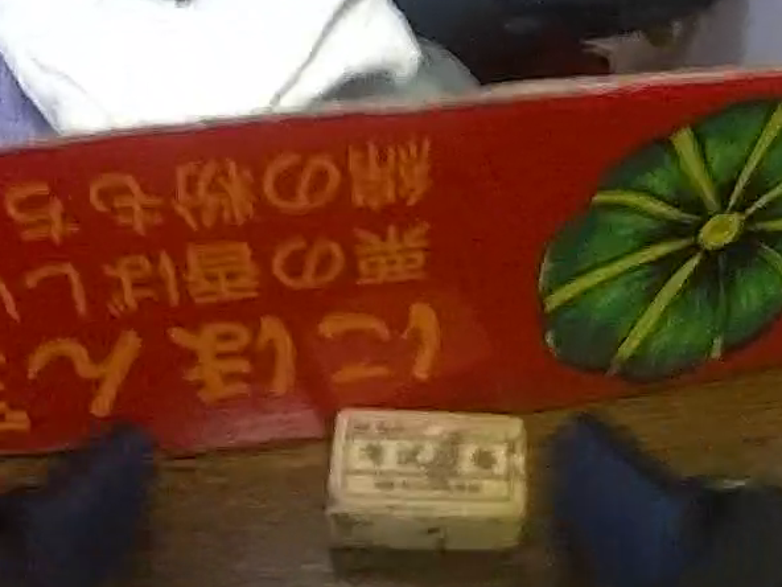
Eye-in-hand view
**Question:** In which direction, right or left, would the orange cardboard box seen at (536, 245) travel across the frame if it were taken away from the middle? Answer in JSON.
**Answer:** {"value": "right"}

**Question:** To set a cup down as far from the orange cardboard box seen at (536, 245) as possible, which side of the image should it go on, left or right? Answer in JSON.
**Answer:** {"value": "left"}

